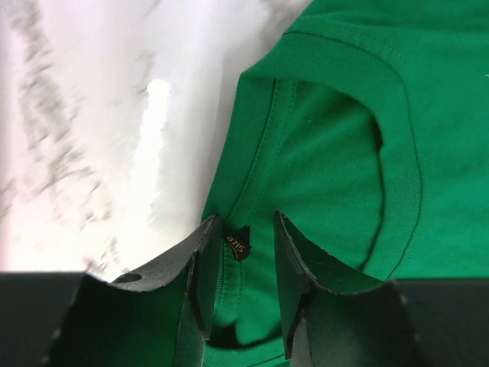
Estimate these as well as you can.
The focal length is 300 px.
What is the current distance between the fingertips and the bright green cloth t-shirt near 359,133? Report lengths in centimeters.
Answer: 7.0
